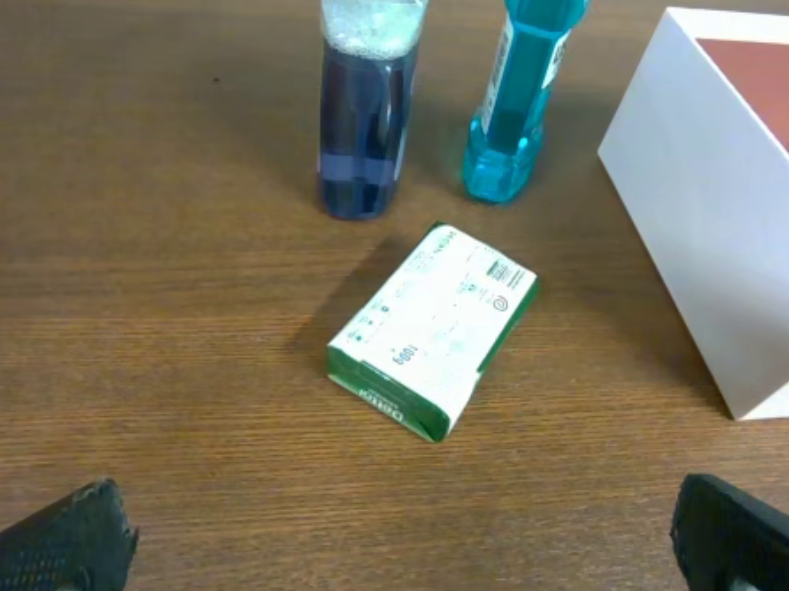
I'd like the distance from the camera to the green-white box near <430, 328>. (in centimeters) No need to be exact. 23 centimeters
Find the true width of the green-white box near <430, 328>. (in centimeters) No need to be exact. 5 centimeters
